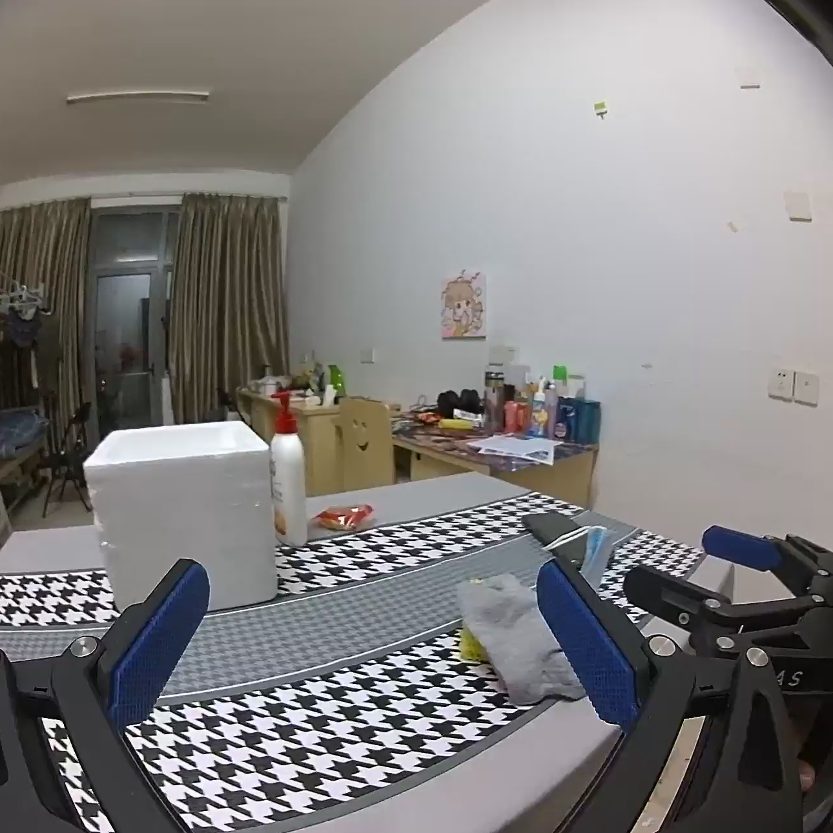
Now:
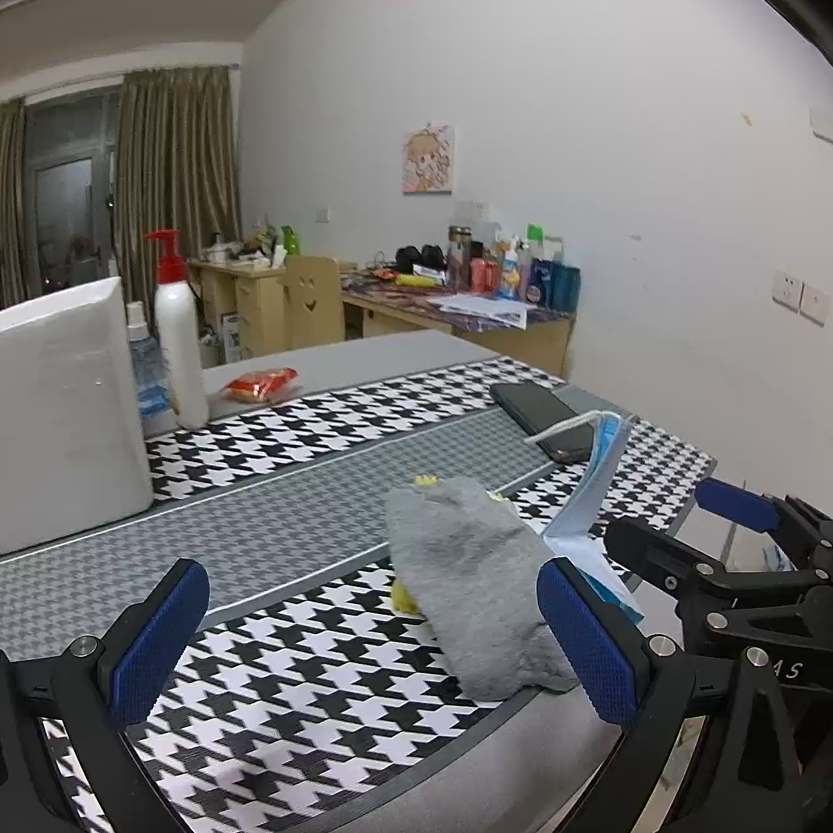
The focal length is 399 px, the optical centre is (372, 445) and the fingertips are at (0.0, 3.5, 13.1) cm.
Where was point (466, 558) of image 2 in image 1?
[507, 618]
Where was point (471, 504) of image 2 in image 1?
[511, 588]
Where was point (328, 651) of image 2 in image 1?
[420, 681]
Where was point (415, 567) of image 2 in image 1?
[476, 623]
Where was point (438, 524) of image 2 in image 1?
[490, 599]
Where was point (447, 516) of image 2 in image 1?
[496, 594]
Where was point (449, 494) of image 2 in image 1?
[495, 584]
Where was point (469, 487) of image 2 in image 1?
[509, 580]
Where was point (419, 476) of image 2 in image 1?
[472, 580]
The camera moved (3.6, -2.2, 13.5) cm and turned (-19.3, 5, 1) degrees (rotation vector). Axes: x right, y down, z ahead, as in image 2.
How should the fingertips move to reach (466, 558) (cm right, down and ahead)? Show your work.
In image 1: (507, 618)
Lens distortion: too large to triangulate
Depth ≈ 18.2 cm
Right of the camera ≈ 4.5 cm
Down from the camera ≈ 5.4 cm
From the fingertips = (right, down, depth) - fingertips = (4.5, 5.4, 18.2) - (0.0, 3.5, 13.1) = (4.5, 1.9, 5.1) cm
Is that point where the fingertips would close? no
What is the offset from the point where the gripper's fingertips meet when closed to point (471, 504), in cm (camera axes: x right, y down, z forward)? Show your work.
In image 1: (511, 588)
Lens distortion: too large to triangulate
Depth ≈ 19.8 cm
Right of the camera ≈ 5.1 cm
Down from the camera ≈ 3.0 cm
From the fingertips = (right, down, depth) - fingertips = (5.1, 3.0, 19.8) - (0.0, 3.5, 13.1) = (5.1, -0.5, 6.7) cm
Is that point where the fingertips would close? no
